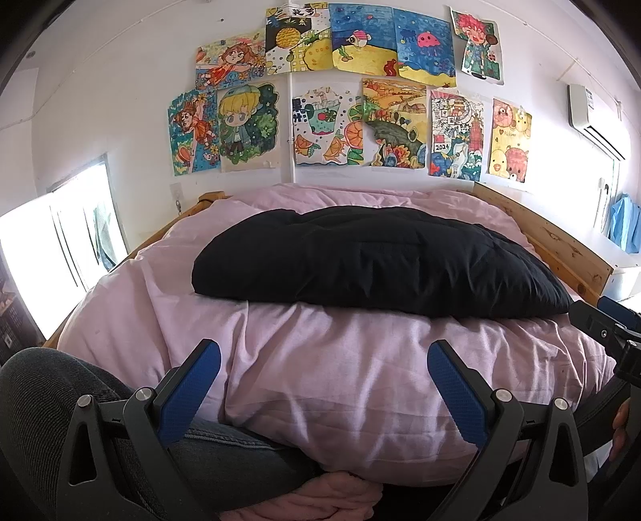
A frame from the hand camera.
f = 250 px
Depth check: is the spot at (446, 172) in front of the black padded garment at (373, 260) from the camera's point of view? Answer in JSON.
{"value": false}

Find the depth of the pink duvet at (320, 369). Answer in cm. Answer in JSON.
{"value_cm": 21.0}

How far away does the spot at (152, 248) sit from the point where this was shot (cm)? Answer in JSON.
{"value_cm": 37.5}

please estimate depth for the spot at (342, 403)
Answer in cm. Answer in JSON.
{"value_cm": 18.9}

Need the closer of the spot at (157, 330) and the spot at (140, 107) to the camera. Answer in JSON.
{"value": "spot at (157, 330)"}

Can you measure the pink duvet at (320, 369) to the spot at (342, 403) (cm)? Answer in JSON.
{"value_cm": 3.8}

